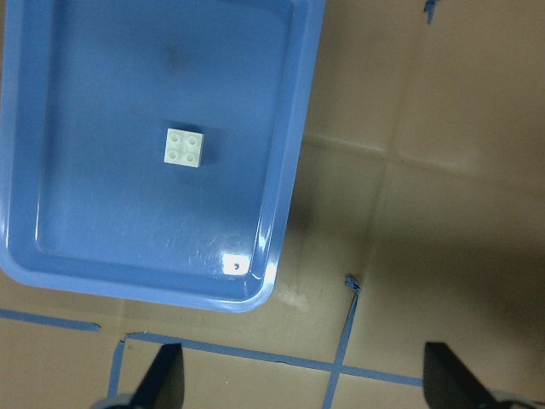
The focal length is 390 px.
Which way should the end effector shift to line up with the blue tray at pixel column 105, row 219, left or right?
Left.
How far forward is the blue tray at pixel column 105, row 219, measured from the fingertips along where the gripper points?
Roughly 0.238 m.
